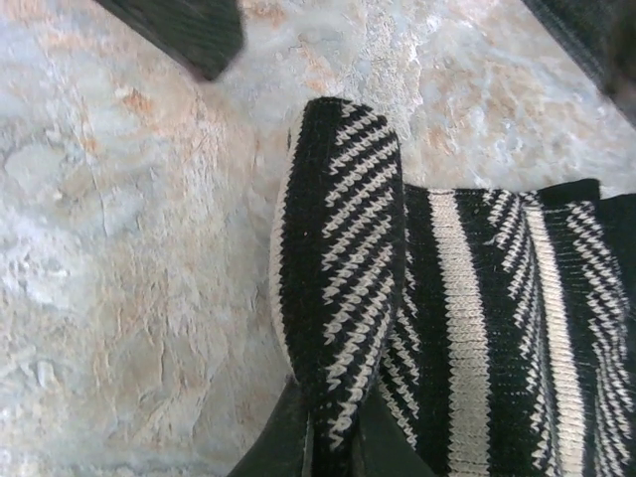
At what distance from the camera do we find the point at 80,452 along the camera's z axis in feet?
0.26

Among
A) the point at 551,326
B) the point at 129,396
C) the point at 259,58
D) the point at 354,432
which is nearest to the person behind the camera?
the point at 354,432

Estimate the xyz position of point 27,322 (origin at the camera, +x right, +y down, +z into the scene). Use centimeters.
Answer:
(-6.5, 1.8, 8.5)

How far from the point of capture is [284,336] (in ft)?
0.24

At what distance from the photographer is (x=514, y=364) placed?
0.10 metres

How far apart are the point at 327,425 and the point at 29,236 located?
0.267 feet

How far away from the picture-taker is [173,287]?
98mm

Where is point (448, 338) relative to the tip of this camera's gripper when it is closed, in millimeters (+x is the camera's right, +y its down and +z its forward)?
(30, -10, 2)

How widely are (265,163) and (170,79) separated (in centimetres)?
3.9

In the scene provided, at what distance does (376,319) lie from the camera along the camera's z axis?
2.95 inches

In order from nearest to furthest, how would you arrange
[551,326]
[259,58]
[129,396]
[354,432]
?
[354,432] < [129,396] < [551,326] < [259,58]

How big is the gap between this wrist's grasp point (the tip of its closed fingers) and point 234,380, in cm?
2.4

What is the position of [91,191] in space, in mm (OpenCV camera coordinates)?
(-59, -12, 99)

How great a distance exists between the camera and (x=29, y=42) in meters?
0.11

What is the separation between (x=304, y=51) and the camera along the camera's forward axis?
0.466 feet

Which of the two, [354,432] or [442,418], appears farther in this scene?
[442,418]

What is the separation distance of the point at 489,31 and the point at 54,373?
0.717 ft

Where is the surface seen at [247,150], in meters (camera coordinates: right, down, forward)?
(-0.023, -0.027, 0.119)

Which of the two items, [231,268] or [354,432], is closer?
[354,432]

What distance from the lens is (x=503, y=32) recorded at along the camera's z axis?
0.633ft

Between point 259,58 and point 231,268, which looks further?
point 259,58

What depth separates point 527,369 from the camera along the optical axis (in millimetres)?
95

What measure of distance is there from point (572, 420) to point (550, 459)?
0.062ft

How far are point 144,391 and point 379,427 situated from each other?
56 mm

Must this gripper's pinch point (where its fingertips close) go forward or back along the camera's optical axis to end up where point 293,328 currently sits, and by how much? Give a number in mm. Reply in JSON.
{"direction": "back", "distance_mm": 22}

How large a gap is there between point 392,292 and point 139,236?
0.215ft

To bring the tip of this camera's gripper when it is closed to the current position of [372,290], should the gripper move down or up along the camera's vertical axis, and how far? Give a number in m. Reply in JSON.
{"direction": "up", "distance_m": 0.025}
